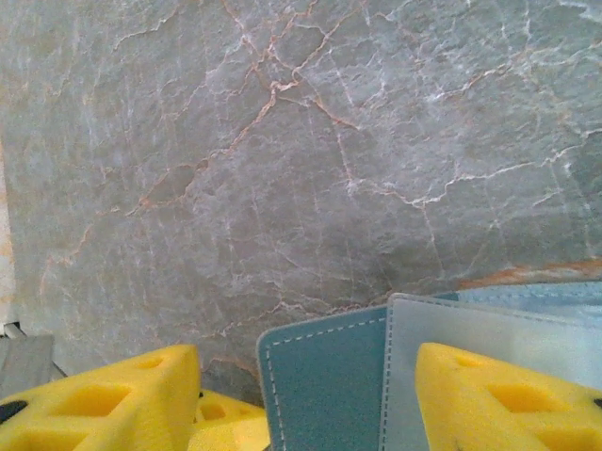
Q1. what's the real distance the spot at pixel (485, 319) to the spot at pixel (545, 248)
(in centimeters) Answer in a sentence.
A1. The direct distance between the spot at pixel (485, 319) and the spot at pixel (545, 248) works out to 2.7 cm.

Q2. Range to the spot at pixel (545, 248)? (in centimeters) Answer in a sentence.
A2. The distance from the camera to the spot at pixel (545, 248) is 9.6 cm.

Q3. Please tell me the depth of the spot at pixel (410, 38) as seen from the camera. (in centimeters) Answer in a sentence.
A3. From where the picture was taken, the spot at pixel (410, 38) is about 11.2 cm away.

